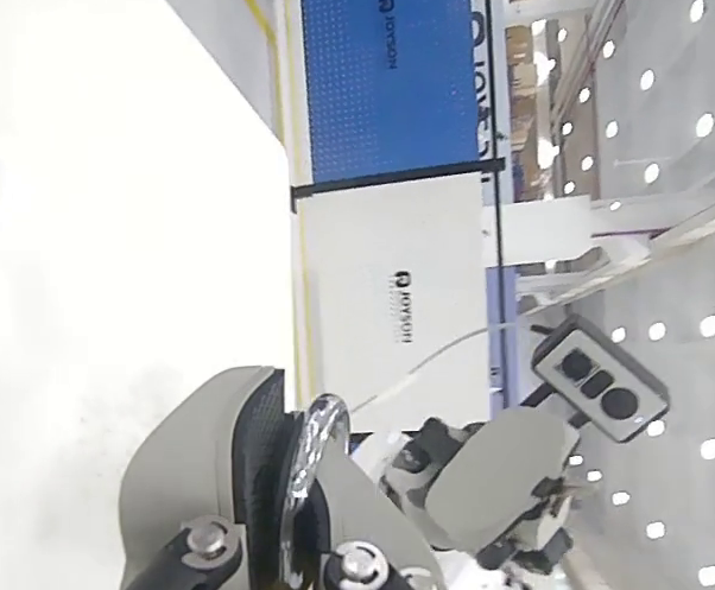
I'd like the distance from the camera to the silver shackle seen at 307,462. (Unit: m) Answer in a sentence.
The camera is 0.11 metres from the silver shackle seen at 307,462.
If I'm looking through this camera, how far away is the point at 247,17? (Unit: m) Answer in a sentence.
Its depth is about 2.88 metres.
Let me know the depth of the point at 371,239. (Unit: m) Tell me briefly.
3.30 metres, roughly.
